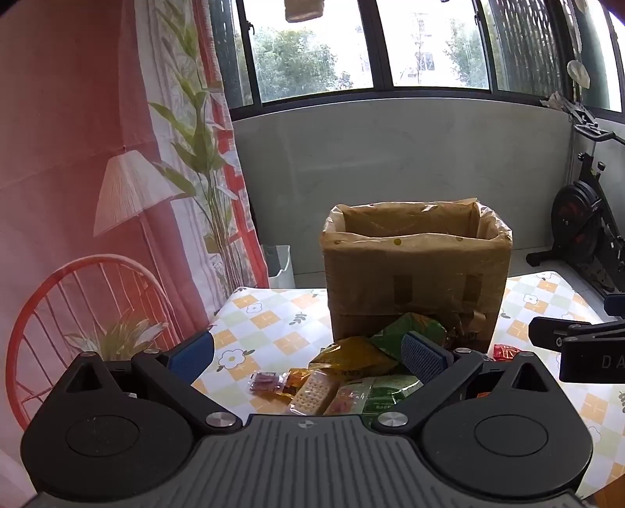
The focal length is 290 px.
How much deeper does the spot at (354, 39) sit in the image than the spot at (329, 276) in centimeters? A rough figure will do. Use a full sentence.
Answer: The camera's distance to the spot at (354, 39) is greater than its distance to the spot at (329, 276) by 83 centimeters.
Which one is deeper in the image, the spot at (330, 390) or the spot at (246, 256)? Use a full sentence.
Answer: As for the spot at (246, 256) and the spot at (330, 390), the farther away is the spot at (246, 256).
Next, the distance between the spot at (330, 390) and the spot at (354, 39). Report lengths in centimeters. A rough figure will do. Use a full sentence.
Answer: The Euclidean distance from the spot at (330, 390) to the spot at (354, 39) measures 173 centimeters.
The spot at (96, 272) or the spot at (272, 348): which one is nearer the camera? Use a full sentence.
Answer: Comparing the spot at (96, 272) with the spot at (272, 348), the nearer to the camera is the spot at (96, 272).
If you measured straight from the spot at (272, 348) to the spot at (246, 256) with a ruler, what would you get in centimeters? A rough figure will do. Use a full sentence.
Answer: The spot at (246, 256) lies at a distance from the spot at (272, 348) of about 43 centimeters.
